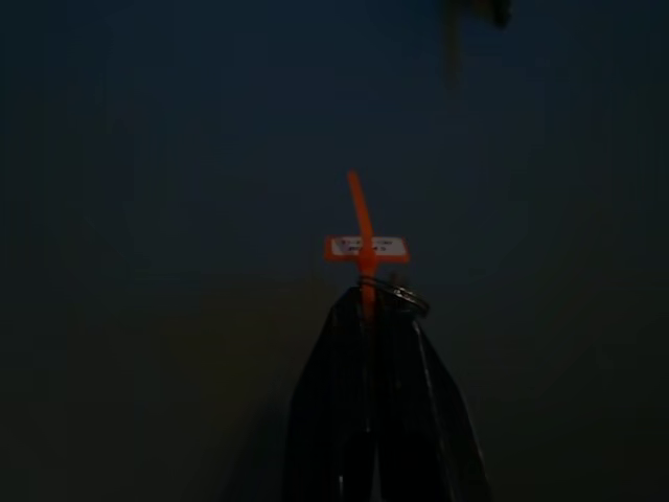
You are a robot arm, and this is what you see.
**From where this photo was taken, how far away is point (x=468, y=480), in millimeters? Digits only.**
64

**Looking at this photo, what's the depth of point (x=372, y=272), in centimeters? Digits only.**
11.5

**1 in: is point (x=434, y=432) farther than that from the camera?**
Yep

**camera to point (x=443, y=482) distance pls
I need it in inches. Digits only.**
2.5

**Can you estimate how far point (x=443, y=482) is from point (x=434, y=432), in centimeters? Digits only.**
0.7

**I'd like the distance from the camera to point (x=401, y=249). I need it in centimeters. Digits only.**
12.0

